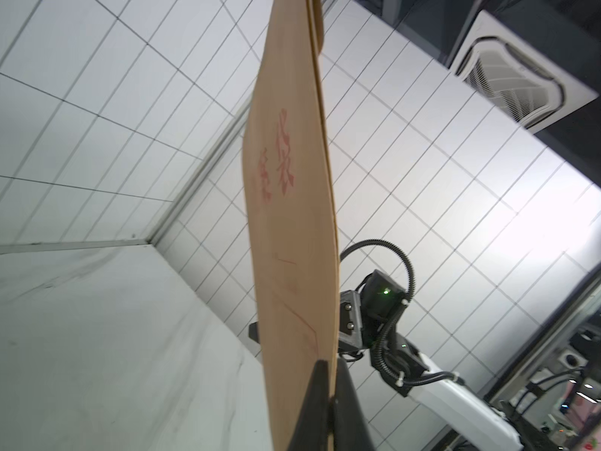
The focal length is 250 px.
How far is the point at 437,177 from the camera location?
0.666 meters

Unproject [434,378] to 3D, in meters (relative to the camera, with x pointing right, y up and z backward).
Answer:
(0.207, -0.221, -0.373)

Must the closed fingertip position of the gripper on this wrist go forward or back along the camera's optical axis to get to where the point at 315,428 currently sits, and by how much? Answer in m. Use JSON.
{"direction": "back", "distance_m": 0.031}

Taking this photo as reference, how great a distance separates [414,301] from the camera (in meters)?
0.682

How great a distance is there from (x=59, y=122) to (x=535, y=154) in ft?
3.422

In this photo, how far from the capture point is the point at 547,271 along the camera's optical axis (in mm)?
610

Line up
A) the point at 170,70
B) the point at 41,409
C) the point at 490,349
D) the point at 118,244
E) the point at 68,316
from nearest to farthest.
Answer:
the point at 41,409 < the point at 68,316 < the point at 170,70 < the point at 490,349 < the point at 118,244

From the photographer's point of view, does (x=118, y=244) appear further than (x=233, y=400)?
Yes

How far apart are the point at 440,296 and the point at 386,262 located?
0.170m

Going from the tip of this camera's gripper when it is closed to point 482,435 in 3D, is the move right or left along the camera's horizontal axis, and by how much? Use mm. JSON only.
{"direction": "right", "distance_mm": 269}

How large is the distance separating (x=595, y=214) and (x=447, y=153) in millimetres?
394

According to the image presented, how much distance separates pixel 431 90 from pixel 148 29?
66.4 centimetres

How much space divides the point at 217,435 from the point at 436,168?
2.523 feet

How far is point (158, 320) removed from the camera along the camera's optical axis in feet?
2.050

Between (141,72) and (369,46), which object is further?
(369,46)

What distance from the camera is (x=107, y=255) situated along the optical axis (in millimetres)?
685

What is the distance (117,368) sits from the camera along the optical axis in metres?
0.483

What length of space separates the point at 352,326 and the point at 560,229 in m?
0.690

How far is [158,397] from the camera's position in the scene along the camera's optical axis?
488 millimetres

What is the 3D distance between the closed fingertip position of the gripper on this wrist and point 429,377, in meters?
0.378

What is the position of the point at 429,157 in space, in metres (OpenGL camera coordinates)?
(0.356, 0.175, -0.670)

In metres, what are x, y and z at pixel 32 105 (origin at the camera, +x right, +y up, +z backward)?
(-0.419, 0.176, -0.435)

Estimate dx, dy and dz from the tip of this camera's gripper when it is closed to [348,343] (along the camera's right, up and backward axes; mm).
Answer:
(50, -80, -201)

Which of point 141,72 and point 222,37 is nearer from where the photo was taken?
point 141,72

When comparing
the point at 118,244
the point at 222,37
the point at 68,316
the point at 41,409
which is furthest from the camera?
the point at 118,244

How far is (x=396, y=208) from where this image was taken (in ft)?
2.261

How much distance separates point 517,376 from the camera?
602 mm
